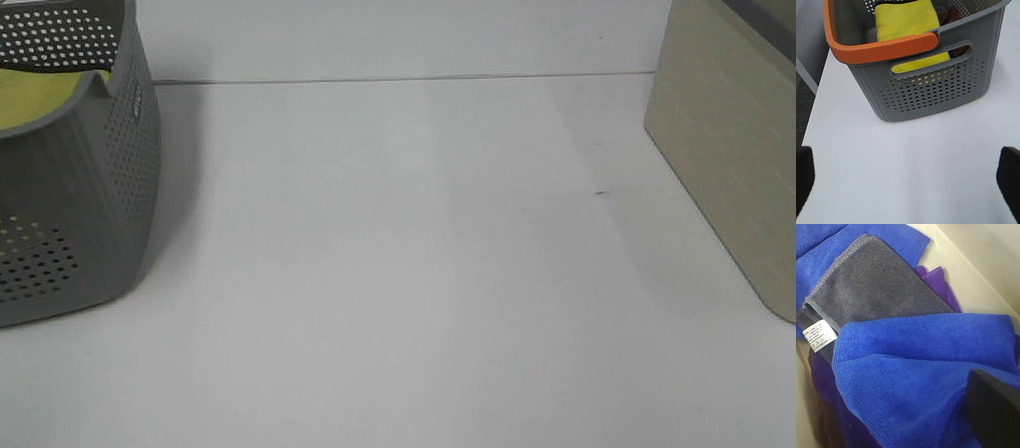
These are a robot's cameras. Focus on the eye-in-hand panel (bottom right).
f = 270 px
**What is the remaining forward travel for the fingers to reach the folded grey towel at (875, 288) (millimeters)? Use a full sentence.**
In the pointing direction, the distance still to close between the jaws and the folded grey towel at (875, 288) is 132 mm.

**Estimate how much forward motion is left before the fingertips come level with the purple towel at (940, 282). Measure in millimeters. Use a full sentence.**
Along the tool axis, the purple towel at (940, 282) sits beyond the tool tip by 157 mm.

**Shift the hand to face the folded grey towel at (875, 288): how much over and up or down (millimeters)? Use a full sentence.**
The lateral and vertical move bringing the gripper in line with the folded grey towel at (875, 288) is 8 mm to the right and 14 mm up.

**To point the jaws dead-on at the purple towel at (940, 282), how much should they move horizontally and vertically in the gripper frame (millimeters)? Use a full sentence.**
For the TCP to aim directly at the purple towel at (940, 282), the required in-plane correction is 72 mm to the right and 14 mm up.

